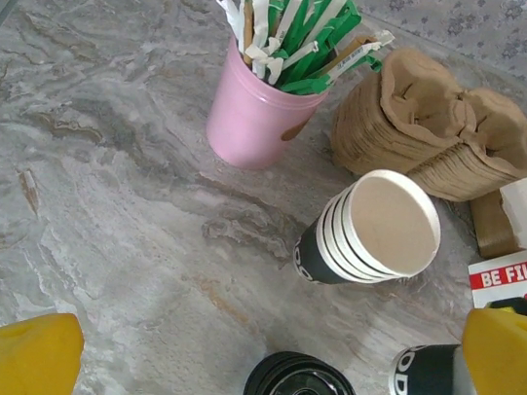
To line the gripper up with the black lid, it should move 0.02 metres to the right and 0.23 metres down.
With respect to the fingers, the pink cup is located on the left.
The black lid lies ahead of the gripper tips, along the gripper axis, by 0.16 metres.
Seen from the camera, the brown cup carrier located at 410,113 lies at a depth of 0.44 metres.
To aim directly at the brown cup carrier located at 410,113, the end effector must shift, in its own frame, down.
